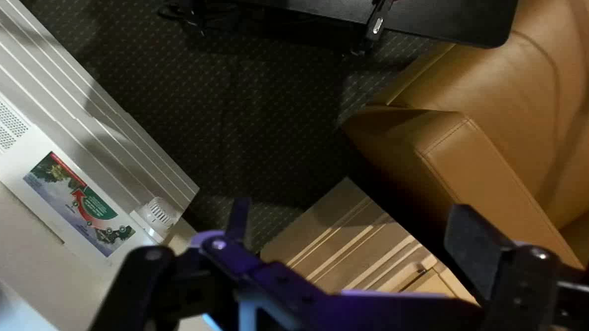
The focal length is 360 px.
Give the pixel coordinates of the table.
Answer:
(444, 16)

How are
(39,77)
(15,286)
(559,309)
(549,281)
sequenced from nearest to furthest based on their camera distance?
(549,281)
(559,309)
(15,286)
(39,77)

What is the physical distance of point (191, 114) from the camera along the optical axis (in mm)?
1232

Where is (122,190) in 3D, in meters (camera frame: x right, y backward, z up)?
(-0.331, -0.693, -0.048)

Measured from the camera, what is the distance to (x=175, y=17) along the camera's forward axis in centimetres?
117.1

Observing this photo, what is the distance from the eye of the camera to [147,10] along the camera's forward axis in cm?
117.0

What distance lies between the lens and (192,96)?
1.222 m

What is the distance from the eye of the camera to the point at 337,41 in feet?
3.873

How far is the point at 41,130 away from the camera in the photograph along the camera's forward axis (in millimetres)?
617

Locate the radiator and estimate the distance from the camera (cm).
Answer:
(78, 125), 74.1 cm

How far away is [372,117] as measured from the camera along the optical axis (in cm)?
88.9

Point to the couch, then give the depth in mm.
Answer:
[554, 90], 759 mm

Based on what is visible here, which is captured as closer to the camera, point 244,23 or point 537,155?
point 537,155

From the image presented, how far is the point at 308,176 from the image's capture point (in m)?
1.282

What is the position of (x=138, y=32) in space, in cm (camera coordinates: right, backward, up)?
(-50.9, -117.9, 43.1)

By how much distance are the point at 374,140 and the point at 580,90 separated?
422 millimetres

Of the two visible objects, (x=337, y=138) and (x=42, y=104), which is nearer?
(x=42, y=104)

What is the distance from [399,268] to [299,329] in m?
0.590

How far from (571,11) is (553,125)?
0.222 m

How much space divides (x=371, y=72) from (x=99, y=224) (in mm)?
937
